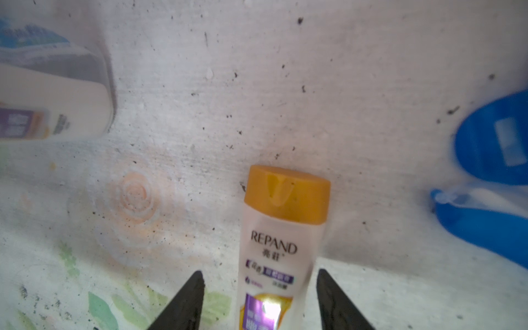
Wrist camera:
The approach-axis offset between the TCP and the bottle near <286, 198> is 0.012 m.
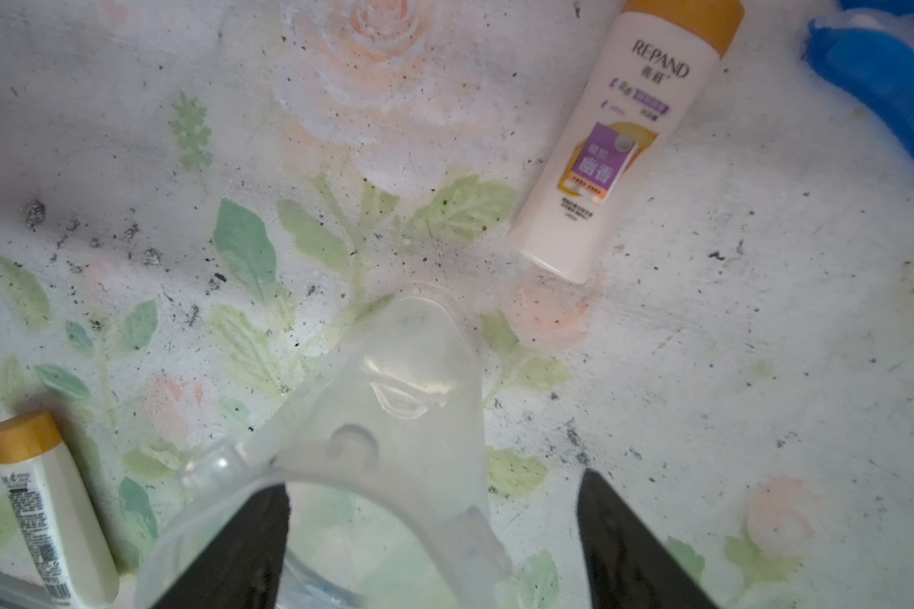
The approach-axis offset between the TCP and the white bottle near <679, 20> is 0.125 m.
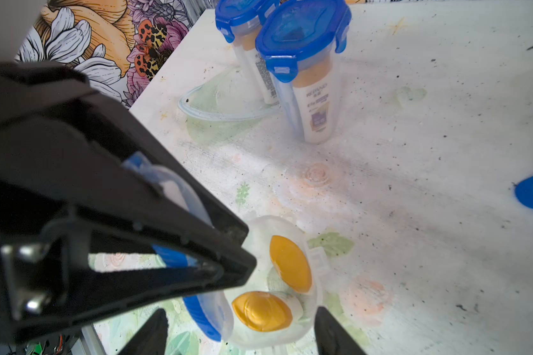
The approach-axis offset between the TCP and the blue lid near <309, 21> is 0.190 m.
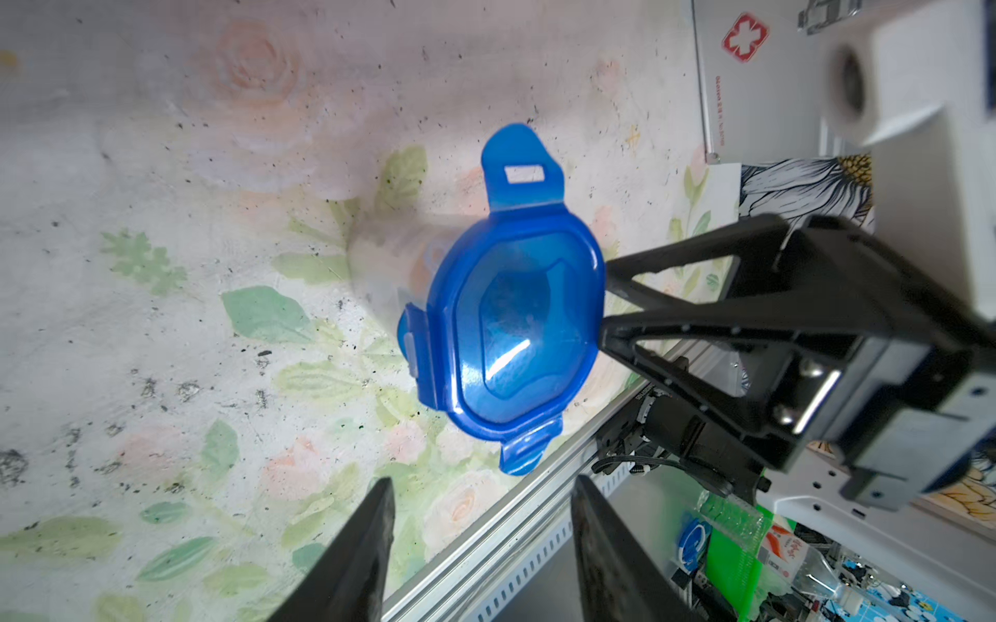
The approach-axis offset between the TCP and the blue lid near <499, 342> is 0.046 m.
